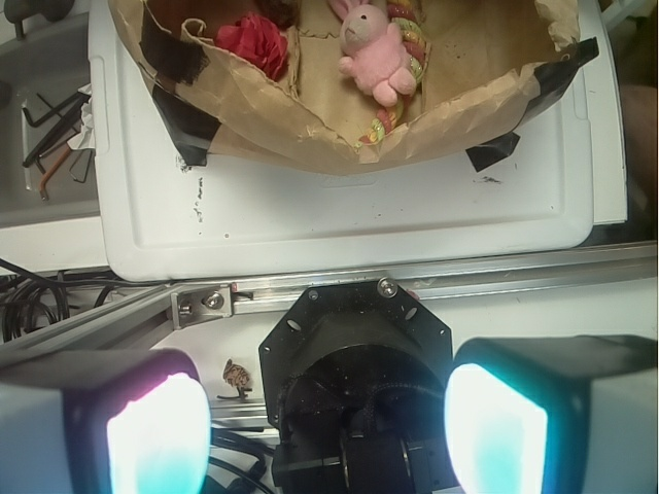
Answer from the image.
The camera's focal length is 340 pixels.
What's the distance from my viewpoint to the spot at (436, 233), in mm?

Its depth is about 275 mm.

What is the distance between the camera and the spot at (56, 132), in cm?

I'd estimate 31.2 cm.

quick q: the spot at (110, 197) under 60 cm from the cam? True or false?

True

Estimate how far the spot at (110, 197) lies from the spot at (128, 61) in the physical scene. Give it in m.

Estimated: 0.113 m.

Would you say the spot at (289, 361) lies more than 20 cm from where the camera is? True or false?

True

